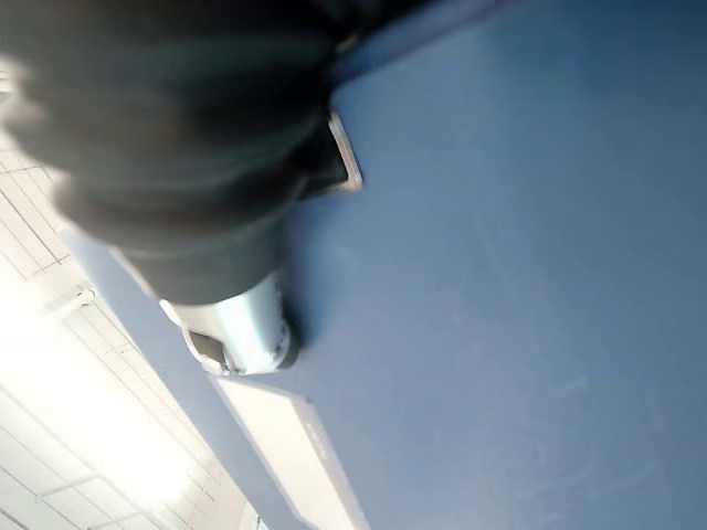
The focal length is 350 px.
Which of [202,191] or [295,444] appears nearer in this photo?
[202,191]

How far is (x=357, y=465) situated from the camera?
0.186m

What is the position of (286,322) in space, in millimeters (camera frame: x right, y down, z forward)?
(-21, 17, 142)

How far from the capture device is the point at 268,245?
0.293ft

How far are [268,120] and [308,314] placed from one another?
0.085 metres

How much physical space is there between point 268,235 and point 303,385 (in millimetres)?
108

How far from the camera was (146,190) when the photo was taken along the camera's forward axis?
0.065m

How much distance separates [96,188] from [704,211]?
0.118 meters

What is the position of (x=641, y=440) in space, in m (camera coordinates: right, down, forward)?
(0.087, 0.046, 0.100)

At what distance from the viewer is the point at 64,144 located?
6.0 cm

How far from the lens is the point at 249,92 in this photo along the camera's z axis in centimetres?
6.5

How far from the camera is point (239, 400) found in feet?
0.708

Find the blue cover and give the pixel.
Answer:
(530, 277)

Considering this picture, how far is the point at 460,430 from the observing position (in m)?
0.133

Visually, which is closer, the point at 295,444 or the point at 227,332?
the point at 227,332

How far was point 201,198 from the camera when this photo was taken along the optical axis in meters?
0.069

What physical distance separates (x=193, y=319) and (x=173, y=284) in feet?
0.048

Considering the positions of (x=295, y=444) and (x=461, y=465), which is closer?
(x=461, y=465)
